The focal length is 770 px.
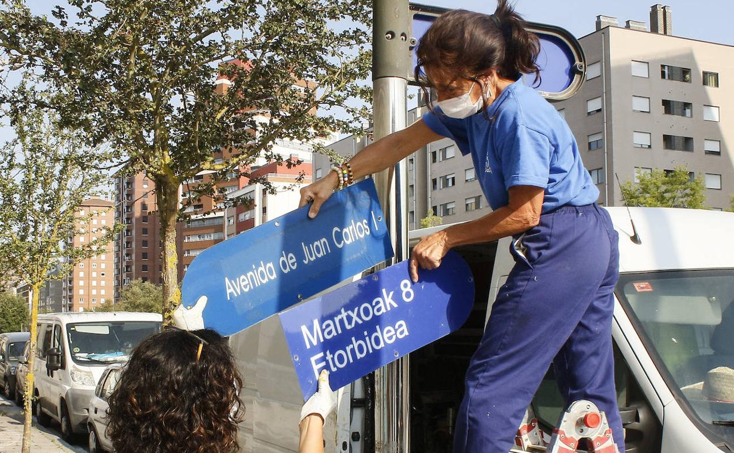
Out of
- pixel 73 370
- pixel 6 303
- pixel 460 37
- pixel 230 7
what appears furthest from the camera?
pixel 6 303

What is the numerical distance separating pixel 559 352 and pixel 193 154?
10330 millimetres

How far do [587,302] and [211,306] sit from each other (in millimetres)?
1087

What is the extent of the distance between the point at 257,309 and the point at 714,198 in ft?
169

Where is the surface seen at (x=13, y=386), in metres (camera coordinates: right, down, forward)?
(-10.39, 4.71, 22.72)

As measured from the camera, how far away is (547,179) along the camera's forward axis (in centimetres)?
211

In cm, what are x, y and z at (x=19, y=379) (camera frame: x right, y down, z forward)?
(-904, 397, 2014)

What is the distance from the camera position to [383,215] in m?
2.58

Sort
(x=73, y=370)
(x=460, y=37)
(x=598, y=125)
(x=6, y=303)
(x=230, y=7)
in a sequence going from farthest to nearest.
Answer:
(x=6, y=303), (x=598, y=125), (x=73, y=370), (x=230, y=7), (x=460, y=37)

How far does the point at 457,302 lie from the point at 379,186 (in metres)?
0.53

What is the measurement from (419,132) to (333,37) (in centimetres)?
1004

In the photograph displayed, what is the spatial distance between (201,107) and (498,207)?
10.6 meters

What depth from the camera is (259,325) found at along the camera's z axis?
17.3 ft

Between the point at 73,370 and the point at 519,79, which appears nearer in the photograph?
the point at 519,79

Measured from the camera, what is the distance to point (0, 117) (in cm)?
1330

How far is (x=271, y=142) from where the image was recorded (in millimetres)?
13812

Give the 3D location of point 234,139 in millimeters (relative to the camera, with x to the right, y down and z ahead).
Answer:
(-2176, -1423, 12695)

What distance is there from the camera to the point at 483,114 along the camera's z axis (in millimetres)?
2236

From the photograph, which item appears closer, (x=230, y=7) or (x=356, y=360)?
(x=356, y=360)

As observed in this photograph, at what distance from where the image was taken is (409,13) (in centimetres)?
275

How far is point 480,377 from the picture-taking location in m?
2.09

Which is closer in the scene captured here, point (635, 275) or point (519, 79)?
point (519, 79)

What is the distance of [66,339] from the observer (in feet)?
46.0
